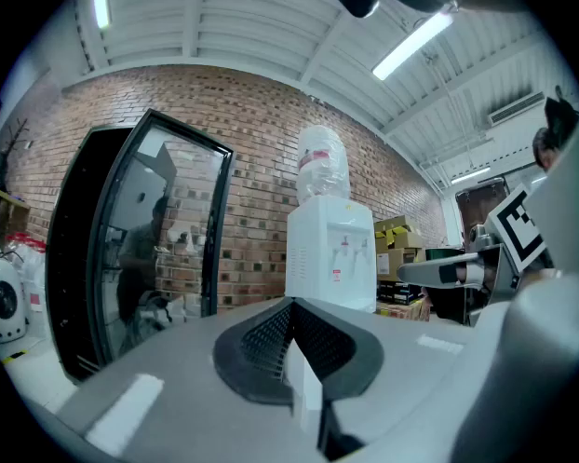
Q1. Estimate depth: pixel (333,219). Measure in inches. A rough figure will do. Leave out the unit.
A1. 18

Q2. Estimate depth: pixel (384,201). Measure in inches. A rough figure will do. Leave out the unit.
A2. 55

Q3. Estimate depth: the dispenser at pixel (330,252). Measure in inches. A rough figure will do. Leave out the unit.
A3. 19

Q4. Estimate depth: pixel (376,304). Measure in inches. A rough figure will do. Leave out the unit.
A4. 33

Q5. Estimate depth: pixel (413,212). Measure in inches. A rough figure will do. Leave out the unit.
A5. 70

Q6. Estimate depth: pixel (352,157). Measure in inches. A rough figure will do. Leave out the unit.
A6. 51

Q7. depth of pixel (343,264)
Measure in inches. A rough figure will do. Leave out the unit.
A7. 19

